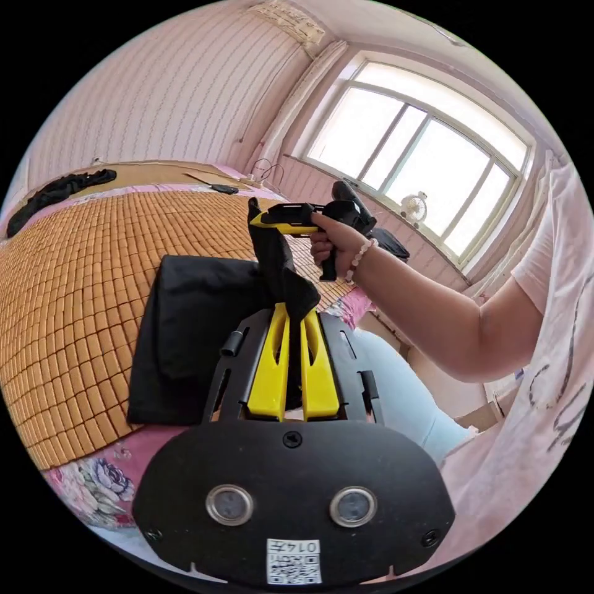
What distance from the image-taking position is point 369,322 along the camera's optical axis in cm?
173.5

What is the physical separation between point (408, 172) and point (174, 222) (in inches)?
80.59

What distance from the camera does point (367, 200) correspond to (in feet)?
4.763

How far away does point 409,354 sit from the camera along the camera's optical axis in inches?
61.66

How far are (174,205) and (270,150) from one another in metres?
1.771

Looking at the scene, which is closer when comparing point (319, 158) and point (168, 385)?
point (168, 385)

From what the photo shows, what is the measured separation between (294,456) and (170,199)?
0.916 m

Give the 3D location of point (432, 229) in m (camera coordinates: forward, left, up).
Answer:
(1.356, -1.353, 0.744)

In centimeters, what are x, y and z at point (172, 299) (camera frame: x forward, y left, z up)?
(28.7, 24.5, 0.8)

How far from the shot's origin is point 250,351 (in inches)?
3.23

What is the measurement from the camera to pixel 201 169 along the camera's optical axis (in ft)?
3.623

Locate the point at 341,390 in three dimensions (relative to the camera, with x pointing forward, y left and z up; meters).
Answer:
(0.067, -0.018, -0.037)

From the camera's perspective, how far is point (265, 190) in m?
1.322

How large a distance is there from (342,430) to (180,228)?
0.645 m

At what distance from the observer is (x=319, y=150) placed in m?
1.663

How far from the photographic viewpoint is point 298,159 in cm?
164.1

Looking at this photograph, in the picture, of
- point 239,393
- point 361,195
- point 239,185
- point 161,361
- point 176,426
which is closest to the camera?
point 239,393

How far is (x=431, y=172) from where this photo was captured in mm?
1125

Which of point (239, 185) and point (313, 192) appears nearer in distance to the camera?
point (239, 185)

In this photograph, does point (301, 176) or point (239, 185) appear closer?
point (239, 185)

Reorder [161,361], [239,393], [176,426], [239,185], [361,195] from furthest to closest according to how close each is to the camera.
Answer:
[361,195]
[239,185]
[161,361]
[176,426]
[239,393]

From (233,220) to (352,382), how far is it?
752 millimetres

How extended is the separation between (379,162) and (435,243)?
40.90 inches
